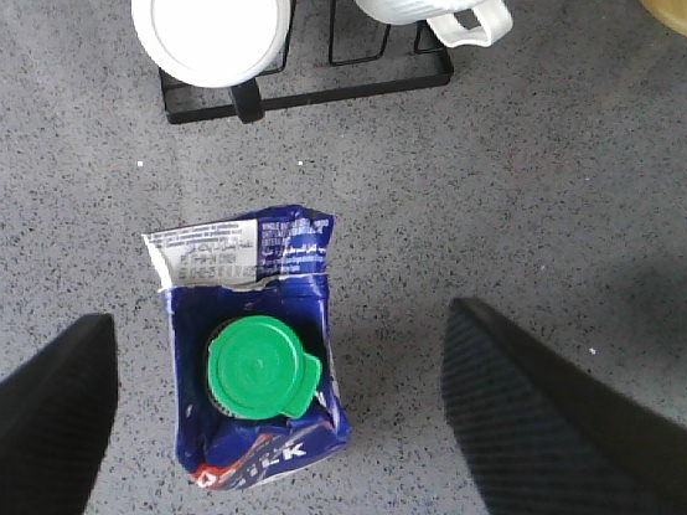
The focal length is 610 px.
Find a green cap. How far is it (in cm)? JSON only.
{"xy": [264, 377], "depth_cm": 19.5}
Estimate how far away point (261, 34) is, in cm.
34.6
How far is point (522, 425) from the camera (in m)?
0.08
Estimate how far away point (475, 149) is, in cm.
47.0
